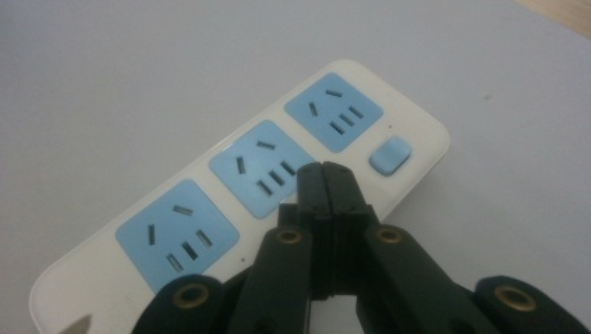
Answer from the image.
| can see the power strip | true |
